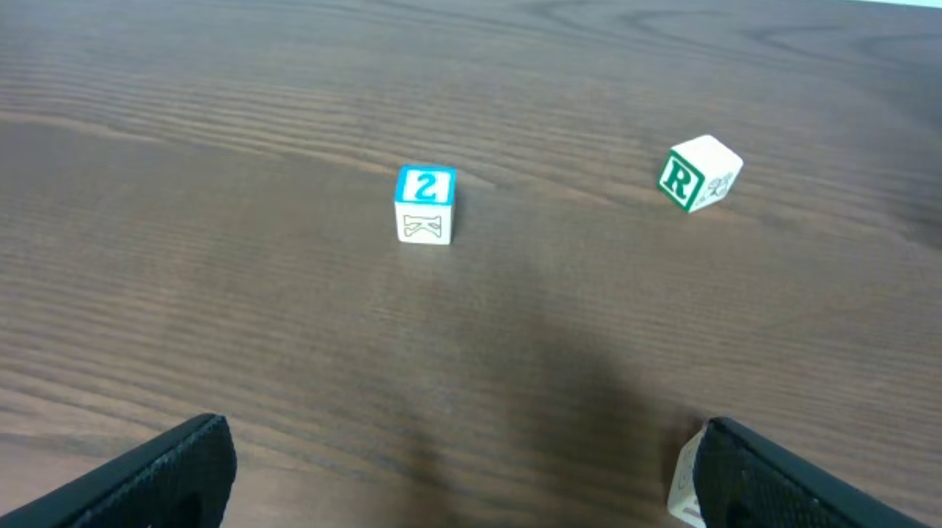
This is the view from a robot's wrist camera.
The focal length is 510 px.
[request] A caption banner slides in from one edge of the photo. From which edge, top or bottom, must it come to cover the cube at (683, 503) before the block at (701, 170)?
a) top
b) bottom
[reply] b) bottom
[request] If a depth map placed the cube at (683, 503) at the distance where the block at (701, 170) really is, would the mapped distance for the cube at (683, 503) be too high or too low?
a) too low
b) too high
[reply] b) too high
